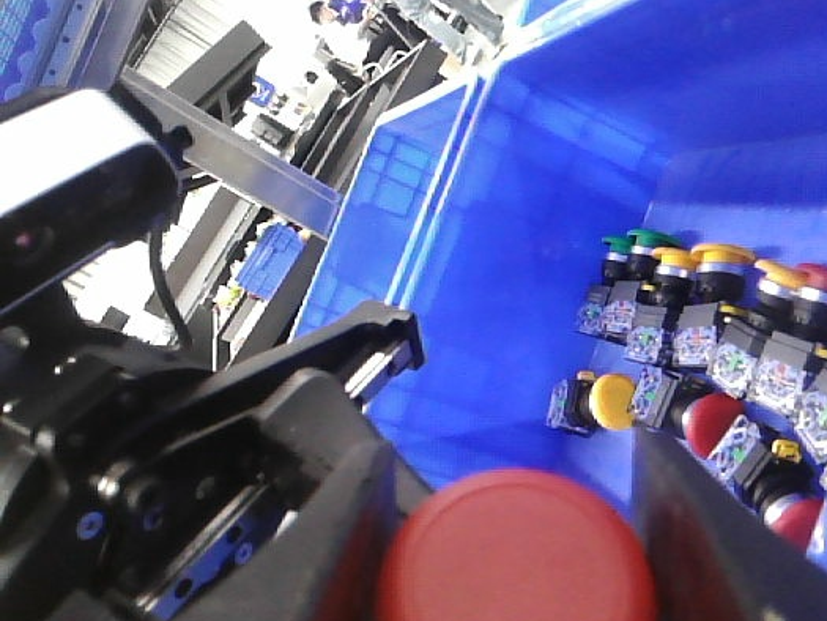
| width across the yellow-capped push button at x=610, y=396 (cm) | 2.7 |
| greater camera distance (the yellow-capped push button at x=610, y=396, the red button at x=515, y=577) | yellow-capped push button |
